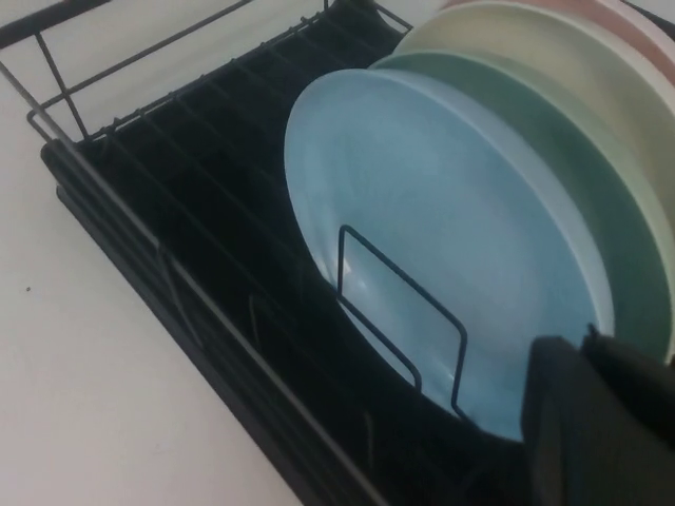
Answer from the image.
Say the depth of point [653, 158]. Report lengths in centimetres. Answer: About 23.9 centimetres.
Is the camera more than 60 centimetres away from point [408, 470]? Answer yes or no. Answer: No.
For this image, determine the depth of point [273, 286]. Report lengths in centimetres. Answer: About 40.1 centimetres.
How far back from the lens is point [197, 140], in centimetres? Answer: About 47.5 centimetres.
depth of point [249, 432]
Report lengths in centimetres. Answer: About 35.5 centimetres.
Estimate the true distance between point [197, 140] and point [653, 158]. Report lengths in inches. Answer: About 12.8 inches.
